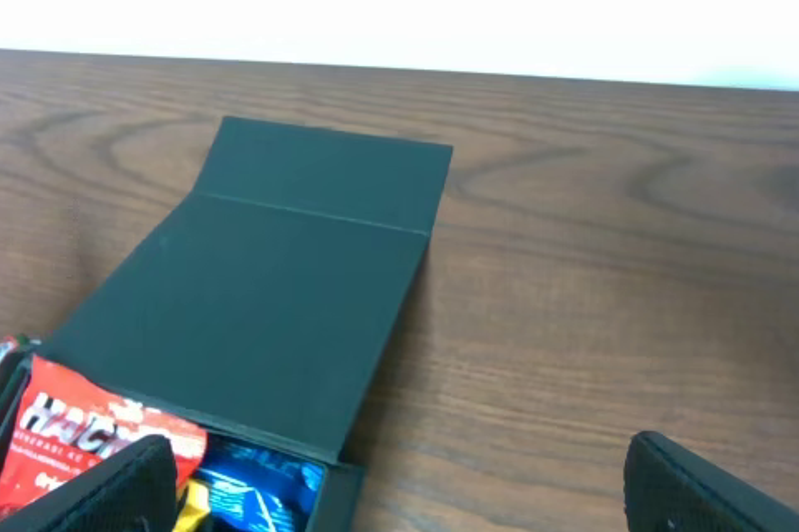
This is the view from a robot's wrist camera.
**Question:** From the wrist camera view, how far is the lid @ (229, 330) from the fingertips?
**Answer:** 25.4 cm

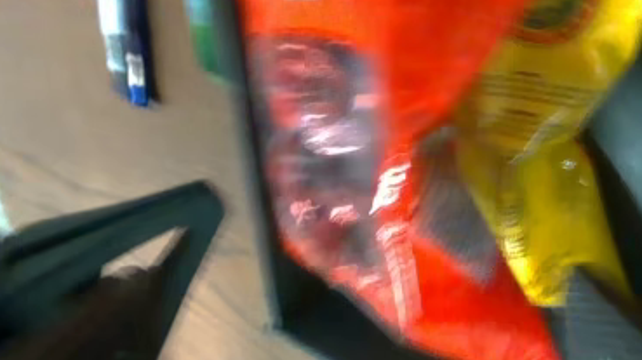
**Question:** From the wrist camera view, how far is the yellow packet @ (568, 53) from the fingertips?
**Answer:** 9.0 cm

